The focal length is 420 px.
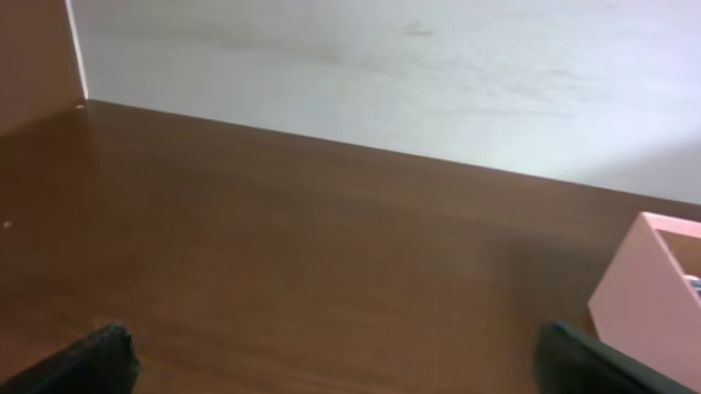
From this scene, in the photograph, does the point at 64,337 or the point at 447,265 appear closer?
the point at 64,337

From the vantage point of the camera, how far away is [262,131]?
0.648 m

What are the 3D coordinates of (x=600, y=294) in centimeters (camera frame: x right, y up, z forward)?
(21.7, -8.5, 36.9)

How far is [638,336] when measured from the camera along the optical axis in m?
0.301

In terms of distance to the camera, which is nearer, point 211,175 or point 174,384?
point 174,384

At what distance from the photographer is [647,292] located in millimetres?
302

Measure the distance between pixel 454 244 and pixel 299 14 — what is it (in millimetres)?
364

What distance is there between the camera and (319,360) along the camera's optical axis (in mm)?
306

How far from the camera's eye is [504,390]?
301 millimetres

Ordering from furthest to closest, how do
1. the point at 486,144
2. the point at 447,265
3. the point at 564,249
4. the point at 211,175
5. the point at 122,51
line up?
the point at 122,51 > the point at 486,144 > the point at 211,175 > the point at 564,249 > the point at 447,265

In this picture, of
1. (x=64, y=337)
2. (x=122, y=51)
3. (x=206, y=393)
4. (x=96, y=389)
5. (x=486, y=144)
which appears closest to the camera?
(x=96, y=389)

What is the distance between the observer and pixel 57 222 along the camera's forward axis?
40.8cm

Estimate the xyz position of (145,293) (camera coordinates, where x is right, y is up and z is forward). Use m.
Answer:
(-0.170, -0.080, 0.343)

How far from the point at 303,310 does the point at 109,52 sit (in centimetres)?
55.9

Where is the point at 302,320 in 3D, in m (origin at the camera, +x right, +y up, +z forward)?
(-0.039, -0.099, 0.337)

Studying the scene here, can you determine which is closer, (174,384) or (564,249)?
(174,384)

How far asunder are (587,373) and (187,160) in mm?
541

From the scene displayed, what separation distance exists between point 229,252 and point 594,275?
361mm

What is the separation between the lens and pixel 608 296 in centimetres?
35.6

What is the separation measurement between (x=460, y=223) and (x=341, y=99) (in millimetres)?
255

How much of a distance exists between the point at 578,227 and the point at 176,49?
1.975 feet

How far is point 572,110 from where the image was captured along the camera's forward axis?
0.556 meters

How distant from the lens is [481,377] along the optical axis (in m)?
0.309
